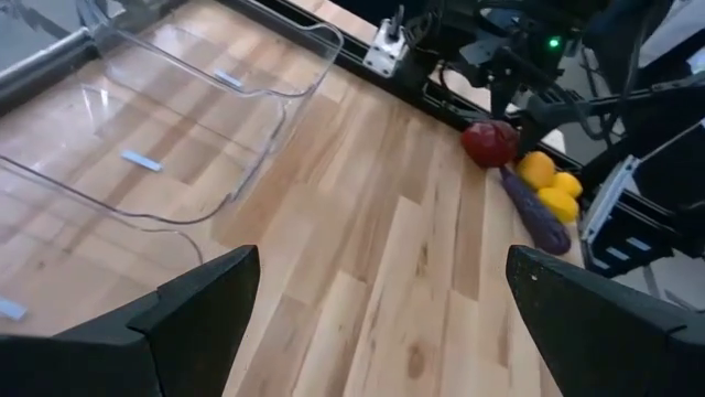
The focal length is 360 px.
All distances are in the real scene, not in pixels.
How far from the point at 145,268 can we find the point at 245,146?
0.587 feet

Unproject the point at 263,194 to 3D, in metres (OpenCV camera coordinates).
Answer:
(-0.103, -0.008, 0.403)

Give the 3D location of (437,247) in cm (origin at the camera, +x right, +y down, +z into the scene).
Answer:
(10.6, 5.9, 45.6)

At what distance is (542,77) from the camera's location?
0.402 metres

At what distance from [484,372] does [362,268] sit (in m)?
0.171

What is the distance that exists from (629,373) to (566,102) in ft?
1.265

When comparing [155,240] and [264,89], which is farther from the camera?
[264,89]

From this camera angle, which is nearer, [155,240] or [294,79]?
[155,240]

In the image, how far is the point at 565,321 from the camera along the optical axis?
0.266ft

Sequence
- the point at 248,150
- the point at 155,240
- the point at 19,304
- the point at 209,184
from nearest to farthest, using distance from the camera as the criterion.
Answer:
the point at 19,304 < the point at 155,240 < the point at 209,184 < the point at 248,150

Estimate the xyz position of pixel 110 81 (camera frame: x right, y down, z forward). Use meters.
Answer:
(-0.283, -0.139, 0.409)

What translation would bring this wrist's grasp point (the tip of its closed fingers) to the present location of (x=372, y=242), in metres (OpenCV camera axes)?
(0.011, 0.029, 0.314)

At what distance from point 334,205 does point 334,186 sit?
0.029 m

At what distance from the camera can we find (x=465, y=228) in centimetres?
49.3

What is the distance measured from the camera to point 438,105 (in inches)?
23.77

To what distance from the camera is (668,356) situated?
5.8 cm

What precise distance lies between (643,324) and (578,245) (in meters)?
0.595

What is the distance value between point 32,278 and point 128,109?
201 millimetres

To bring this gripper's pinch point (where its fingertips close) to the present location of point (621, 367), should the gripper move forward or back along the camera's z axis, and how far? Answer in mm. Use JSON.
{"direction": "back", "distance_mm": 43}

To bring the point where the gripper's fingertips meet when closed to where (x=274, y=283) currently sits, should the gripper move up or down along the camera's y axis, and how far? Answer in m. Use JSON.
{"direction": "down", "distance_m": 0.062}

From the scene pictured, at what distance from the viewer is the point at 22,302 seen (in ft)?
0.886

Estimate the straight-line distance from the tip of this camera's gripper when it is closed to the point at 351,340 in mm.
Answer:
267

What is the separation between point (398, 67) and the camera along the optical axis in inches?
23.42

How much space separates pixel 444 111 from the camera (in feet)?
1.981

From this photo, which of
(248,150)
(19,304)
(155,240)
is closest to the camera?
(19,304)

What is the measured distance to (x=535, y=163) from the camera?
57.4 centimetres

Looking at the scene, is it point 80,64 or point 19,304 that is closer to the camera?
point 19,304
